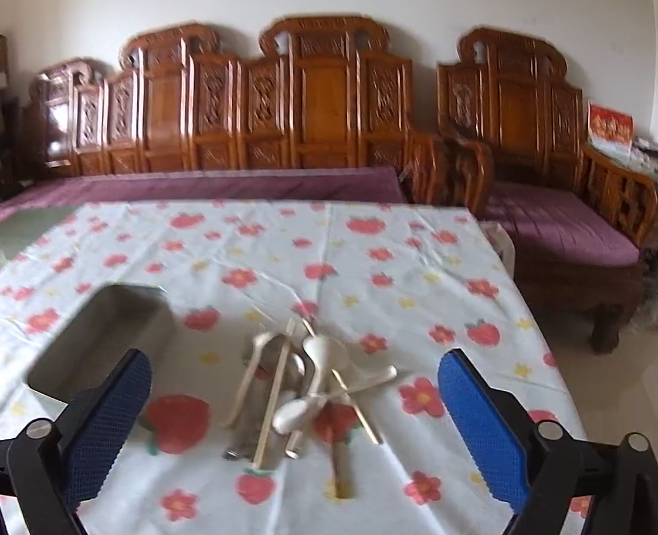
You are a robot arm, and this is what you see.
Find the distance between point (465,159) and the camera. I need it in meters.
Approx. 1.001 meters
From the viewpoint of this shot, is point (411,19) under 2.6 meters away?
Yes
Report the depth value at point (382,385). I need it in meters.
Approx. 0.388 meters
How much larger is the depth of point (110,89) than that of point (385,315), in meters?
Approx. 0.864 meters
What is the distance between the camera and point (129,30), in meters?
Approx. 1.253 meters
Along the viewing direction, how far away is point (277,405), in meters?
Approx. 0.361 meters
